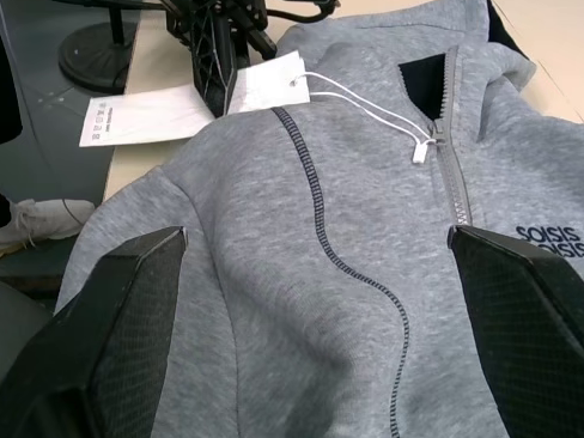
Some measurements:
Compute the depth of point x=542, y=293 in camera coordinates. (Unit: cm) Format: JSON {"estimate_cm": 7.0}
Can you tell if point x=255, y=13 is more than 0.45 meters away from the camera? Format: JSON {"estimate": false}
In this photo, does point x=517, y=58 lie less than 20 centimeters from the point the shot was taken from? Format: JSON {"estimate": false}
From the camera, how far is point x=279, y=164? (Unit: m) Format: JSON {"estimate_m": 0.229}
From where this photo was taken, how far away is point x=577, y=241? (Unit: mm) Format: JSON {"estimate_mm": 273}
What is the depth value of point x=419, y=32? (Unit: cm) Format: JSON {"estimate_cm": 37.5}
